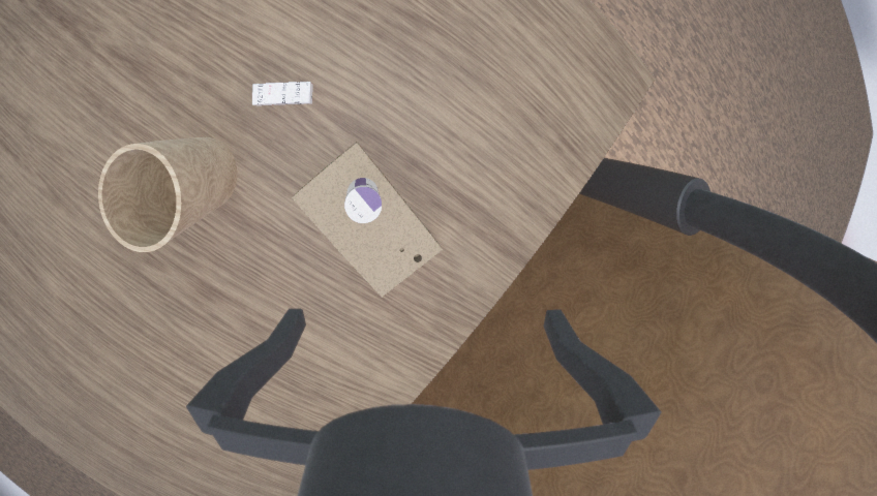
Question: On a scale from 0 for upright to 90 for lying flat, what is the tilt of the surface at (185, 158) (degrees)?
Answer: about 0 degrees

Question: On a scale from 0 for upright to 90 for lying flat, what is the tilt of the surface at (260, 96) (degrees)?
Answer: about 90 degrees

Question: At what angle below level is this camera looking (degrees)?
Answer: about 68 degrees

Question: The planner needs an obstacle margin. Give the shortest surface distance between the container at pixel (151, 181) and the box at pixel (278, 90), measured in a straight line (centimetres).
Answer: about 5.3cm

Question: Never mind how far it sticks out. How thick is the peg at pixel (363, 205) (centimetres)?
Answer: about 2.9cm

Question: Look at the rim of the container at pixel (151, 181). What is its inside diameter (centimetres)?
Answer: about 7.3cm

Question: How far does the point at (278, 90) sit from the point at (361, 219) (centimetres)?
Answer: about 15.7cm

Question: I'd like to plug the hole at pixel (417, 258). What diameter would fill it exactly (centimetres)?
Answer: about 0.9cm

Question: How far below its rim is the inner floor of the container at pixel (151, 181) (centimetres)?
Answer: about 13.4cm

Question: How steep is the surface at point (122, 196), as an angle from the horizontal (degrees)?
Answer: about 90 degrees

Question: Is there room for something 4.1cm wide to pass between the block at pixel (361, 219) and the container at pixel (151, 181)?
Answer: yes

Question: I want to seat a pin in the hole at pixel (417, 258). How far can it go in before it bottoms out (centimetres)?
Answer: about 1.6cm

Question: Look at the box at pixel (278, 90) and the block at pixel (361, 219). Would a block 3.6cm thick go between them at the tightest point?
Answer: yes

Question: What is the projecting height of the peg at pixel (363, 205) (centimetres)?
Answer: about 5.5cm

